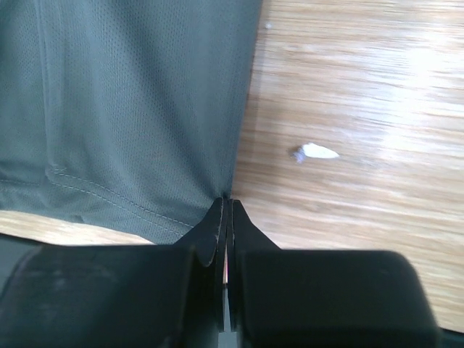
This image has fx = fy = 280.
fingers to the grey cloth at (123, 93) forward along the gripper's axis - 38mm
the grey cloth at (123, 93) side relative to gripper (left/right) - left
